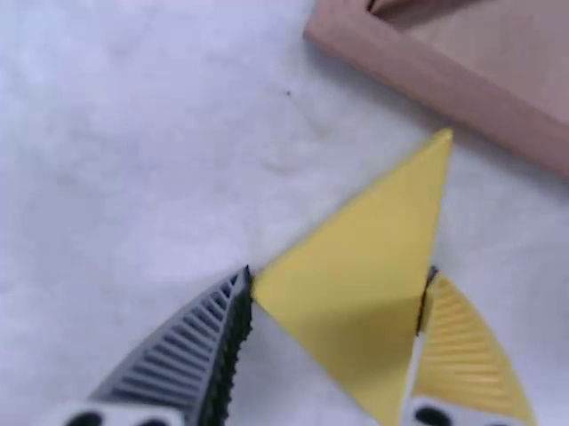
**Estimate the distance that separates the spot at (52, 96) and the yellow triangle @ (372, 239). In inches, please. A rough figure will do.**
approximately 3 inches

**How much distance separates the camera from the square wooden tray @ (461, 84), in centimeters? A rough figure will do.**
approximately 9 centimeters

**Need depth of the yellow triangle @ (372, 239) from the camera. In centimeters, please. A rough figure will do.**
approximately 10 centimeters

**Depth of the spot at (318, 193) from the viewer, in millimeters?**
approximately 106 millimeters

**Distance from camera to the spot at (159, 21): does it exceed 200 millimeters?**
no

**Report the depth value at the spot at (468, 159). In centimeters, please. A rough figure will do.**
approximately 10 centimeters

